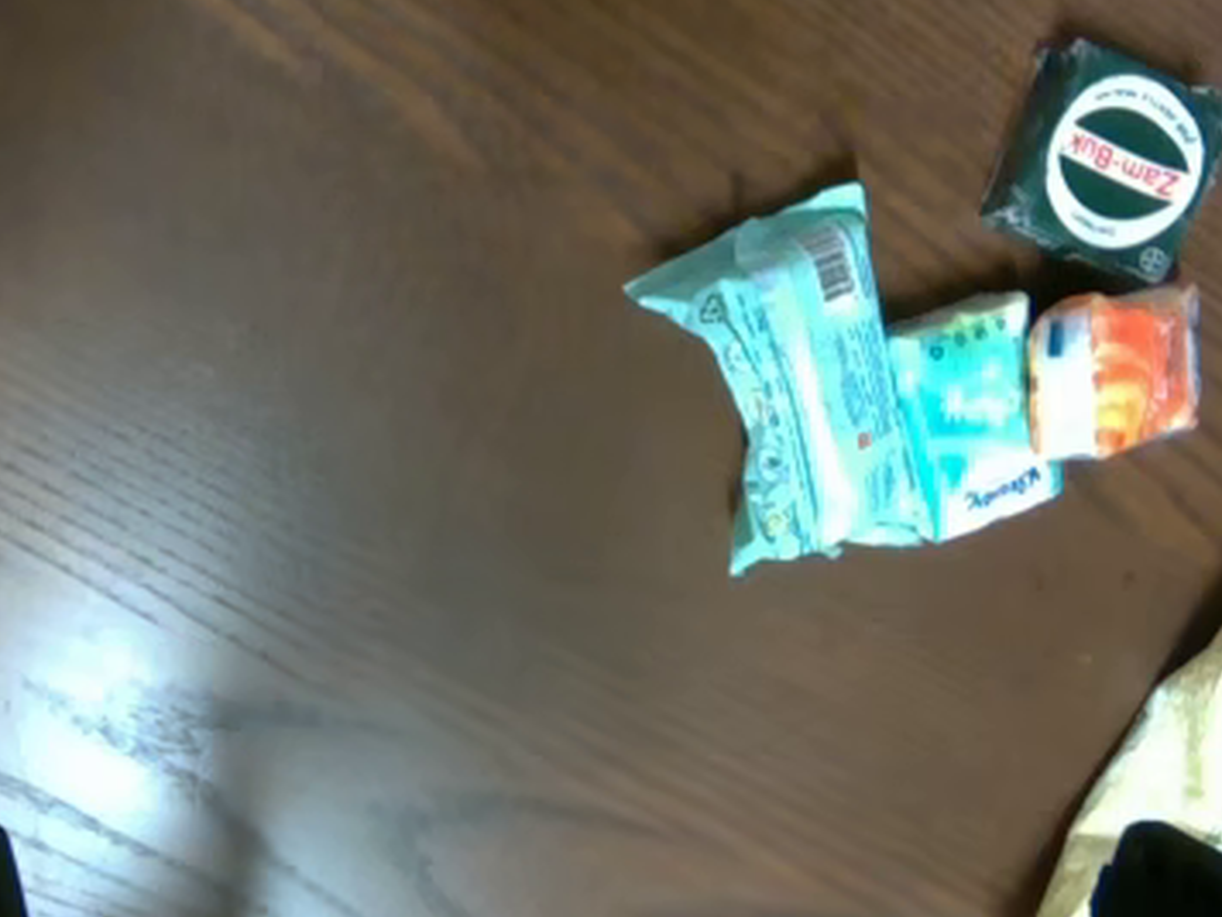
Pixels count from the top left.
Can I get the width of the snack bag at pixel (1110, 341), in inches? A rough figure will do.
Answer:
2 inches
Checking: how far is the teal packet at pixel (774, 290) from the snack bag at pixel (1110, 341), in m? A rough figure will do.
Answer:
0.11 metres
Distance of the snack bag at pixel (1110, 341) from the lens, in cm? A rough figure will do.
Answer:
36 centimetres
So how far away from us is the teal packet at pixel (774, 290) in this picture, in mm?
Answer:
345 millimetres
